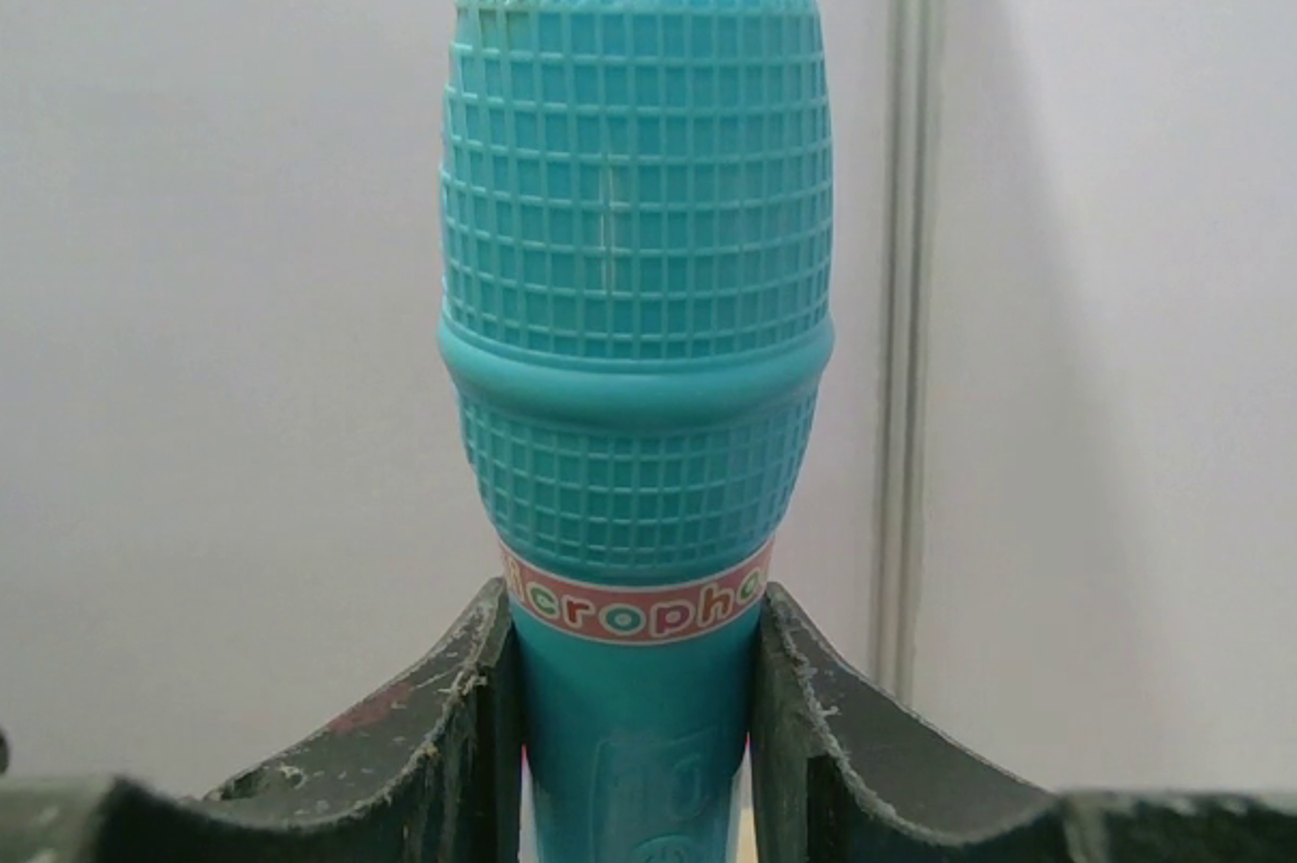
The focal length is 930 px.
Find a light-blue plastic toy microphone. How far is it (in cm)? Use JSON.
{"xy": [636, 110], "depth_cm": 8.2}
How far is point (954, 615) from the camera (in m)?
0.835
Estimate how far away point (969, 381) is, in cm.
78.2
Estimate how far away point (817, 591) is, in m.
0.897
